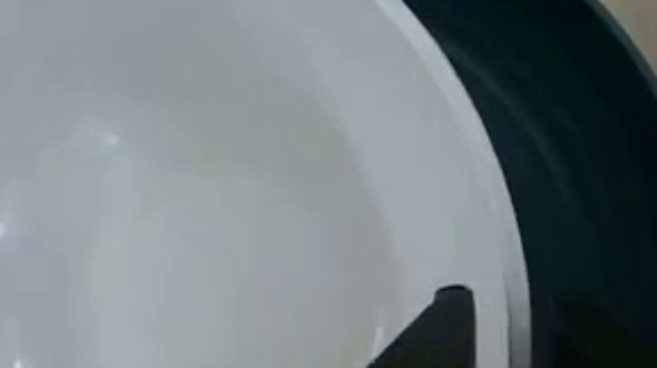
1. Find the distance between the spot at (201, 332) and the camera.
6.5 in.
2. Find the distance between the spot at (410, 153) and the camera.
5.1 in.
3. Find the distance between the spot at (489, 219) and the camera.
3.9 in.
